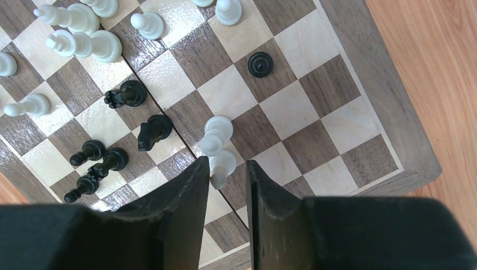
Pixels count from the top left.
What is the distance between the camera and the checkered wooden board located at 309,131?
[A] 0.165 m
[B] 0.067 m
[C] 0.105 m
[A] 0.165 m
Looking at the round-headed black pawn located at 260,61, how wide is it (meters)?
0.015 m
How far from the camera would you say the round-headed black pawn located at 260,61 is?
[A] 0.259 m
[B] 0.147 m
[B] 0.147 m
